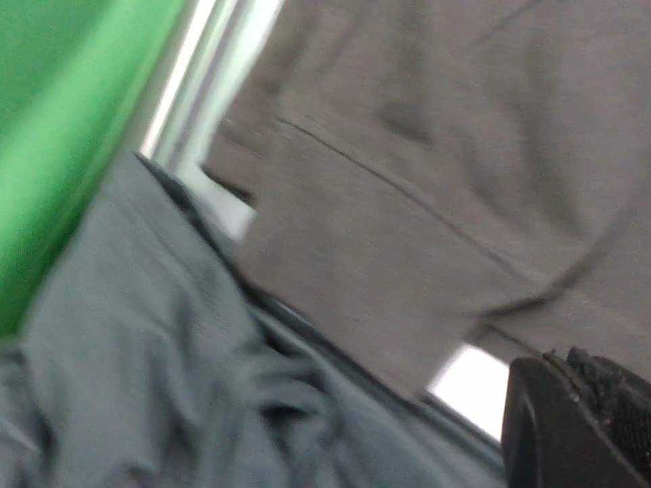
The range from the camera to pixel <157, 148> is 22.6 centimetres.
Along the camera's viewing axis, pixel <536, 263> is 17.8 centimetres out.
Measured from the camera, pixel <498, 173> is 18.3 centimetres away.
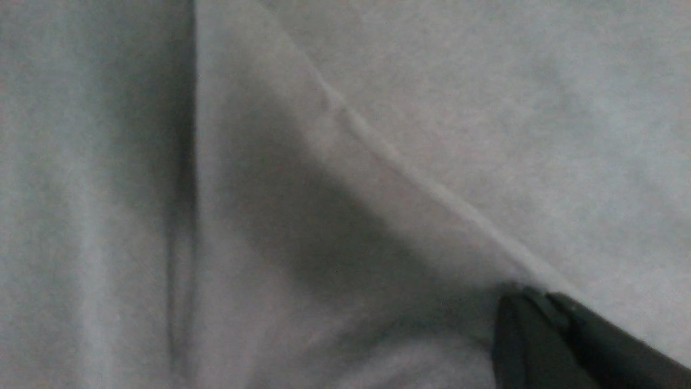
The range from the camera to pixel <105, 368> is 11.5 centimetres.
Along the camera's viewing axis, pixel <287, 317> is 11.4 centimetres out.
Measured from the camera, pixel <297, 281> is 11.3 centimetres away.
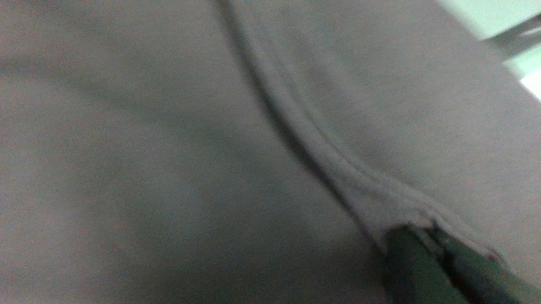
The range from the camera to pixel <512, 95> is 14.9 centimetres.
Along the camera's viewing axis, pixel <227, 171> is 13.7 centimetres out.
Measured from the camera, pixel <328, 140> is 13.9 centimetres away.
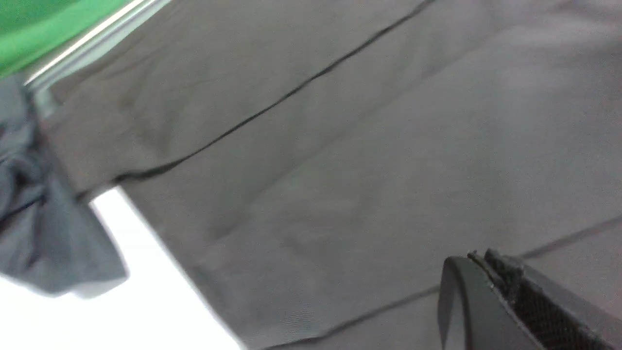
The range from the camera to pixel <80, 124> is 37.2 centimetres.
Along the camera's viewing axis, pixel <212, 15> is 40.2 centimetres out.
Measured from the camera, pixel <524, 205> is 32.6 centimetres away.
